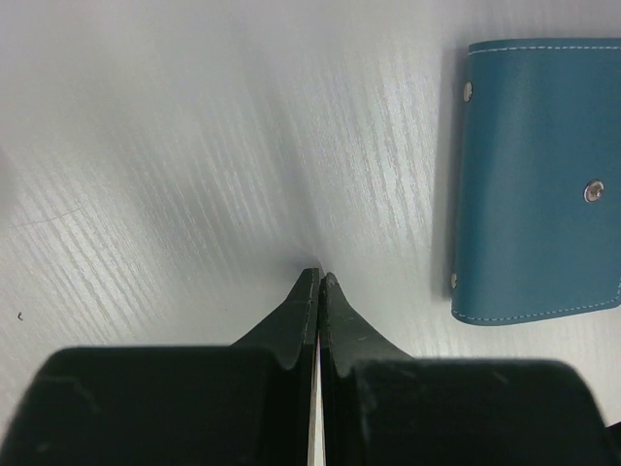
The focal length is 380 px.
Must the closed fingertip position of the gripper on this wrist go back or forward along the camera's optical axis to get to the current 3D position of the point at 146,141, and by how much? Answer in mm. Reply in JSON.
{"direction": "back", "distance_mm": 24}

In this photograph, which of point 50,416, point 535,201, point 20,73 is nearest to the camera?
point 50,416

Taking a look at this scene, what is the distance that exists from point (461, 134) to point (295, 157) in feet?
0.21

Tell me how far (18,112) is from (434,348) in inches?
7.11

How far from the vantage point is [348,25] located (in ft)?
0.41

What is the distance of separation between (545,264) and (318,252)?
0.293 ft

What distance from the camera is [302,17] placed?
12.2 cm

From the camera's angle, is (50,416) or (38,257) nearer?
(50,416)

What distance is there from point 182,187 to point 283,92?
48 millimetres

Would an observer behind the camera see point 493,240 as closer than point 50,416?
No

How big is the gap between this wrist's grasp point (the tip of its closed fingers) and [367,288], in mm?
22

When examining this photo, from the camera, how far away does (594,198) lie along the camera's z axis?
5.60 inches

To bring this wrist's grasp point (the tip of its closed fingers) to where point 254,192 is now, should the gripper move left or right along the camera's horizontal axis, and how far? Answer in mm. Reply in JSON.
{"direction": "left", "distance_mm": 23}

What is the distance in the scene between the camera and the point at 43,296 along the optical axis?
13.4cm

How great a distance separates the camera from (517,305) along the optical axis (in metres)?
0.15

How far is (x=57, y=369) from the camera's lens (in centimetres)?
3.3

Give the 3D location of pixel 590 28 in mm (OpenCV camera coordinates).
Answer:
(103, -77, 141)

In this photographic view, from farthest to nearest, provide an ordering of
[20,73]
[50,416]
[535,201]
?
[535,201]
[20,73]
[50,416]

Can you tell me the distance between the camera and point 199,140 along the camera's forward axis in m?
0.13

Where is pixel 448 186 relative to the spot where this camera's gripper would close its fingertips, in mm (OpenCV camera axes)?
(52, -38, 0)

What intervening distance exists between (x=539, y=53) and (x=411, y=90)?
1.63 inches

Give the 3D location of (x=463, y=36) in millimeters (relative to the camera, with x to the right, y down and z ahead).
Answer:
(52, -70, 133)

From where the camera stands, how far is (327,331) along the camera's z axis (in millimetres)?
88

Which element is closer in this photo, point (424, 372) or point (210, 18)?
point (424, 372)

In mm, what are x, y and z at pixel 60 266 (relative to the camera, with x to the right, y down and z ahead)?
(-90, 12, 132)

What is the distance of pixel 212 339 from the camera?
0.15 m

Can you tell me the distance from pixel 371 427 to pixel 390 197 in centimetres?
12.3
